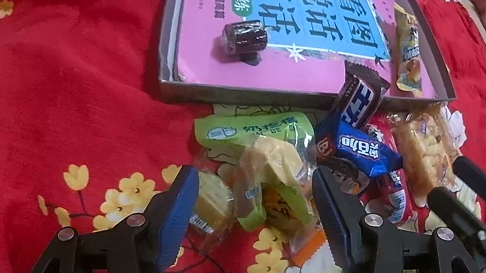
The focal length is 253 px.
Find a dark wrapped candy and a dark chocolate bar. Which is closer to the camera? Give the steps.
Dark wrapped candy: at (244, 36), depth: about 18.6 cm
Dark chocolate bar: at (361, 99), depth: about 16.1 cm
Depths: 16.1 < 18.6
Closer: dark chocolate bar
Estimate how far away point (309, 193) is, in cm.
13.9
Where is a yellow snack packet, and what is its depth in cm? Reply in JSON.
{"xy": [407, 51], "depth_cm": 23.3}
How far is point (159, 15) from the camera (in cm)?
20.0
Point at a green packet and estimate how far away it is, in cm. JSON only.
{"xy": [250, 130], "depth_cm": 15.8}
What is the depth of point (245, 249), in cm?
15.0
